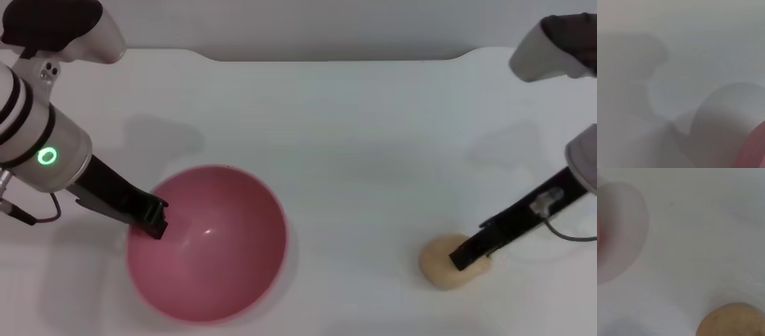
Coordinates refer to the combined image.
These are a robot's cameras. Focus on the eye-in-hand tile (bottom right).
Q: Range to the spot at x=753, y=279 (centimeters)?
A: Approximately 21.4 cm
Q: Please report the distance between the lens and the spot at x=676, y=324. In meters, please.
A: Approximately 0.236 m
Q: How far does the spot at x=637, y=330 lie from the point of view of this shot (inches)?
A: Approximately 9.9 in
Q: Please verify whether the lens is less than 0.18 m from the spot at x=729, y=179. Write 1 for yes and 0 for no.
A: 0
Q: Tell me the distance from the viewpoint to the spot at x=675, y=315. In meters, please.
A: Approximately 0.238 m
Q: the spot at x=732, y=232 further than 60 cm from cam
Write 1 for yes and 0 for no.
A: 0
